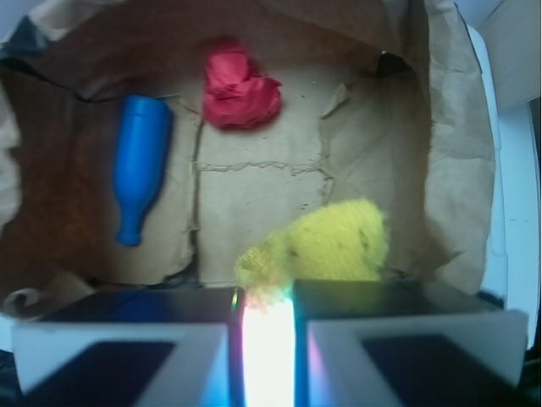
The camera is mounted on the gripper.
- In this picture, how far from the camera is pixel (167, 274) in centimetres? Round it.
- 21 centimetres.
- Identify whichever of the wad seen at (237, 84) and pixel (113, 241) lies farther from the camera.
- It would be pixel (113, 241).
- Where along the depth axis is the bottle seen at (140, 164), counting from the camera in centimetres? Round it.
- It's 21 centimetres away.
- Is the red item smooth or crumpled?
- The red item is crumpled into a ball.
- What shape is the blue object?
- like a bottle with a narrow neck
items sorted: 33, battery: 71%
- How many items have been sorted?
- 33 items
- please estimate depth for pixel (260, 92)
Report lengths in centimetres. Round it.
- It's roughly 18 centimetres from the lens.
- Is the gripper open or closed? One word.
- open
